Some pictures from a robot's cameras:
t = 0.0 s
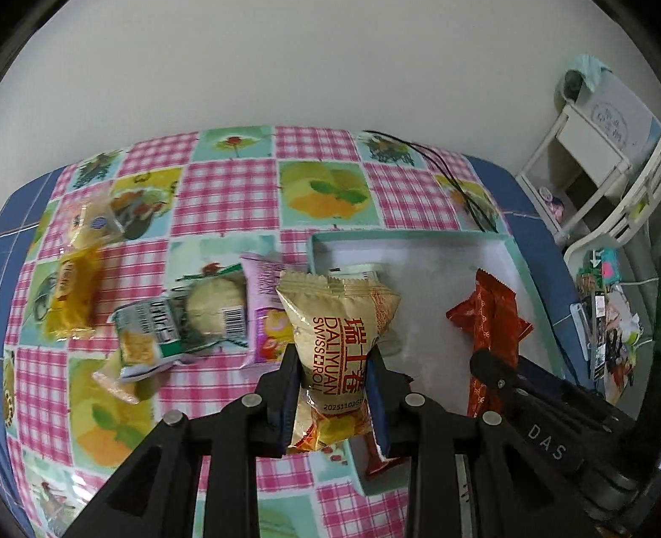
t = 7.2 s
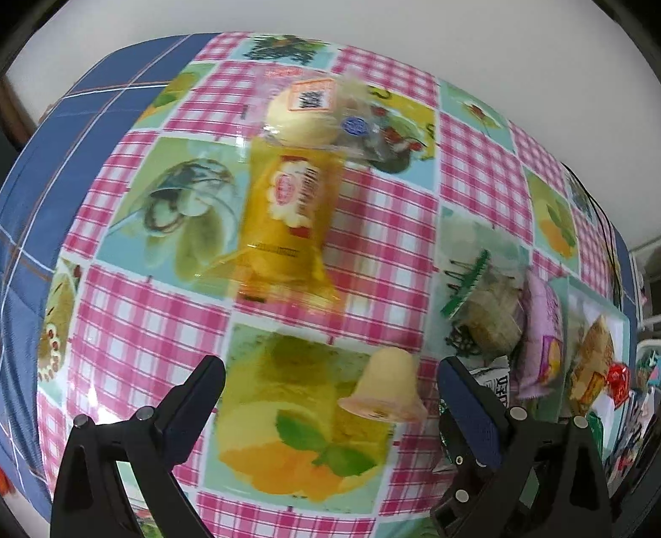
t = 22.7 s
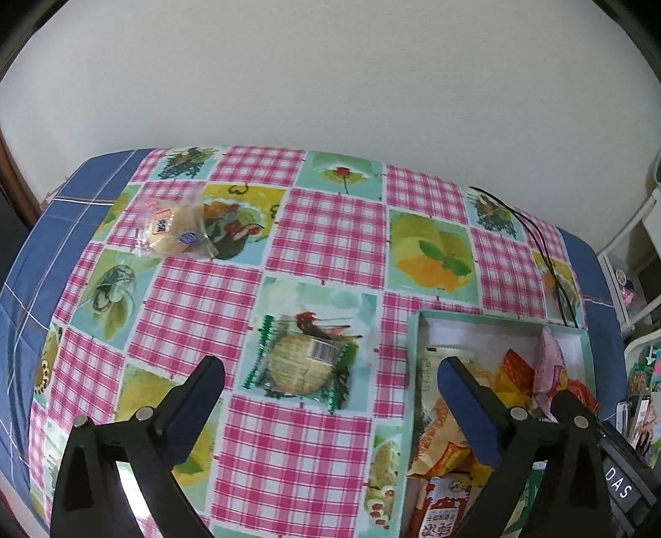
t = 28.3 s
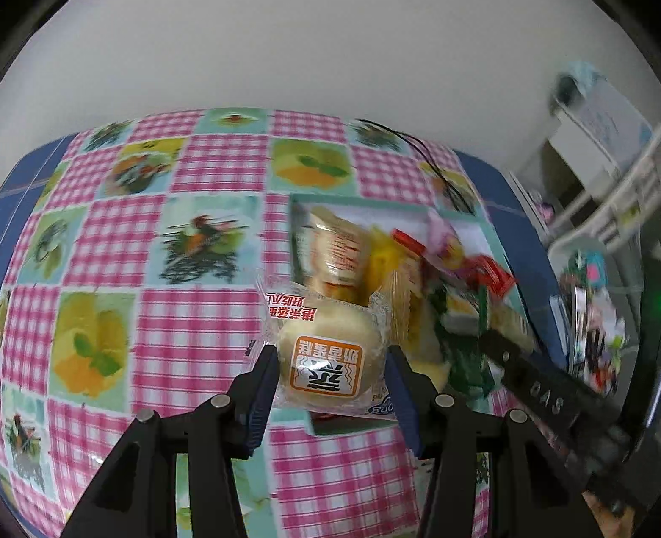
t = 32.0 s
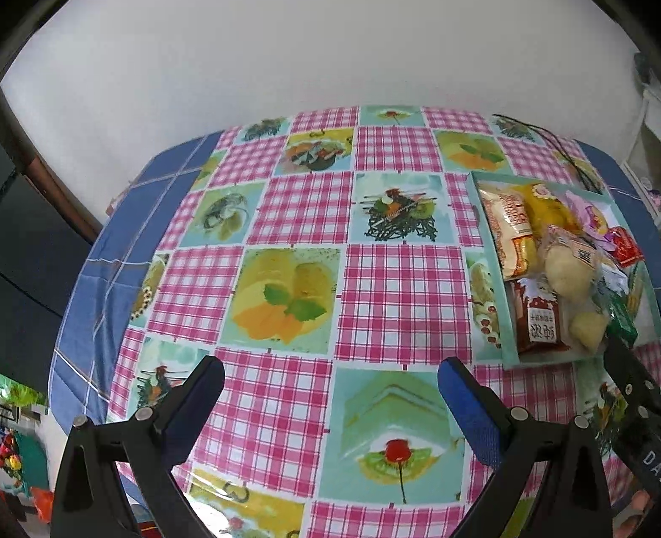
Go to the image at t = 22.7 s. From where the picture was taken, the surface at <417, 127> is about thirty-two centimetres away.
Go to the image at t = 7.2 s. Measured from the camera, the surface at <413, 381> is twelve centimetres away.
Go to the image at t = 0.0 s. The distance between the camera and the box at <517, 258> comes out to thirty centimetres.
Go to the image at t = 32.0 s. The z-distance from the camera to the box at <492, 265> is twenty-two centimetres.
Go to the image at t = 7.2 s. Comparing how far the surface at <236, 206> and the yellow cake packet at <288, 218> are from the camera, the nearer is the yellow cake packet at <288, 218>.
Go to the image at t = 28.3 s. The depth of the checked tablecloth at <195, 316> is twenty centimetres.
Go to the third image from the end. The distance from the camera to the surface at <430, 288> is twenty-six centimetres.
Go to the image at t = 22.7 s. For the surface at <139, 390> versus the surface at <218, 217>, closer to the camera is the surface at <139, 390>.
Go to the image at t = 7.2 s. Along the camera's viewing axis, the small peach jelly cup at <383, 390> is eleven centimetres out.
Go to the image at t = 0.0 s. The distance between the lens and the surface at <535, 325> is twenty-six centimetres.
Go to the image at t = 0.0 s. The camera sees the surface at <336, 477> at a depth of sixteen centimetres.
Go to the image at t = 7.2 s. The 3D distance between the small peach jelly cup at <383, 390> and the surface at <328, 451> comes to six centimetres.
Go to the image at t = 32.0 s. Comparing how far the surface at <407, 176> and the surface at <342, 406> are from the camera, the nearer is the surface at <342, 406>.
